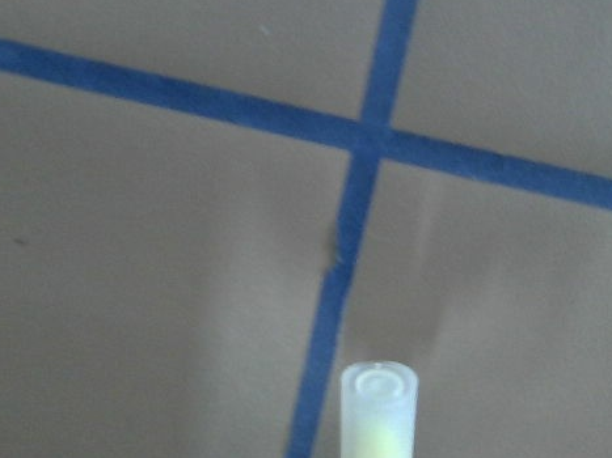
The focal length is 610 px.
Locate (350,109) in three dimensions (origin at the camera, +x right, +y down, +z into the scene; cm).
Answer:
(1.4, -3.9, 19.7)

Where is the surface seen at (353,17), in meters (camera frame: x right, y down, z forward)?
(0.015, -0.066, 0.190)

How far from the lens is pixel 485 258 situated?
8.07 inches

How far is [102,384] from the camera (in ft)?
0.727

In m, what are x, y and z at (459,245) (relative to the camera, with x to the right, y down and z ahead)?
(0.052, 0.006, 0.204)

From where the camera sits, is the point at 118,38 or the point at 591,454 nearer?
the point at 118,38

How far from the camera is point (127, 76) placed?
198mm

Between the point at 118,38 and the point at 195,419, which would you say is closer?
the point at 118,38

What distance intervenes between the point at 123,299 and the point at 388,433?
10.6cm

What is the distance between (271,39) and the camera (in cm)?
19.3

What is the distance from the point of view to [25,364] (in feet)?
0.726

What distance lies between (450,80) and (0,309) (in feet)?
0.571

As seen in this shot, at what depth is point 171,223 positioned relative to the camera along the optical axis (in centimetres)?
20.8

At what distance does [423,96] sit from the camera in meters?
0.195

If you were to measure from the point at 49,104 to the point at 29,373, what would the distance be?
9.8cm

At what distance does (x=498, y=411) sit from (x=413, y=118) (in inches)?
4.32

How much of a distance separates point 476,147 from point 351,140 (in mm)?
41

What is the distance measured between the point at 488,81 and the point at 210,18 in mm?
90

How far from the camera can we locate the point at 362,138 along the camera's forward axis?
19.8 cm

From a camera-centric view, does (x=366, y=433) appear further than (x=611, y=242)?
No

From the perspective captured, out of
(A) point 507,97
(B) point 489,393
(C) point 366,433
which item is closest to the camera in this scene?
(C) point 366,433

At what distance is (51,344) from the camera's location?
0.719 feet

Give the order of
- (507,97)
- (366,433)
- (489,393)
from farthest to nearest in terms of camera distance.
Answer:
(489,393)
(507,97)
(366,433)
